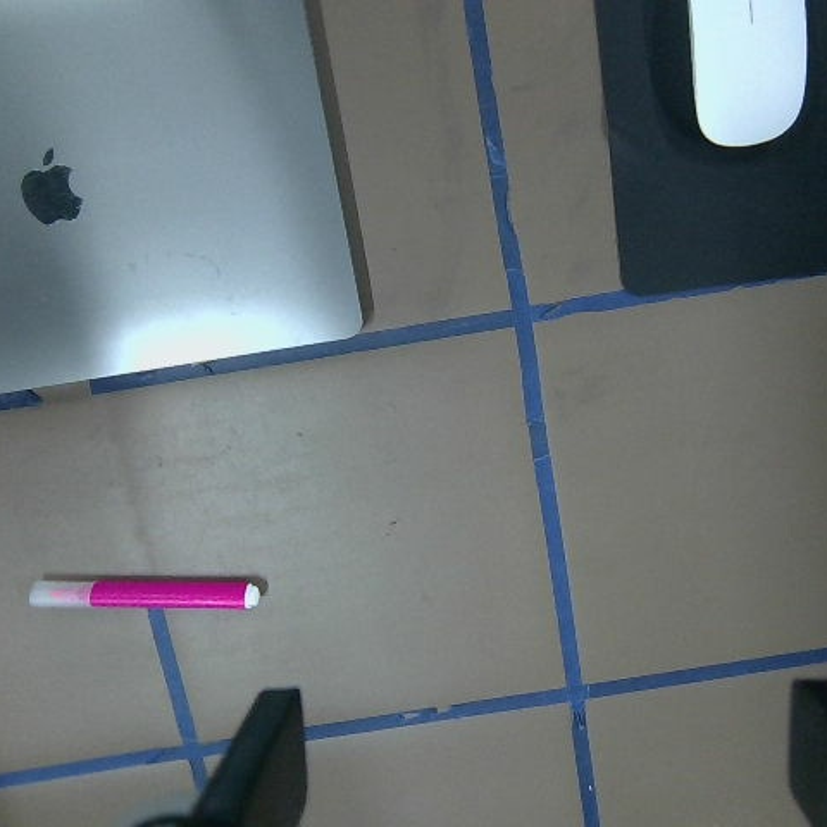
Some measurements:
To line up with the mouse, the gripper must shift right.
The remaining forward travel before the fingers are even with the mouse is 0.268 m.
